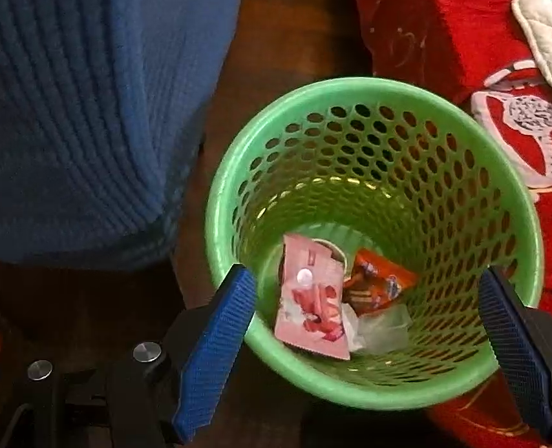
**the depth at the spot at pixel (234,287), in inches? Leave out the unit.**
4

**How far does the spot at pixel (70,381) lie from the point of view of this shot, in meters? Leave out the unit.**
0.08

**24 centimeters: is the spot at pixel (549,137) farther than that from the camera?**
yes

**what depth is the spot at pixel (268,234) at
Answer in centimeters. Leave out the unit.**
49

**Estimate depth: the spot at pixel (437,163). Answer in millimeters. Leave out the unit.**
367

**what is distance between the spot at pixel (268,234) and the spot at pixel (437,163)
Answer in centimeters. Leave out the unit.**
22

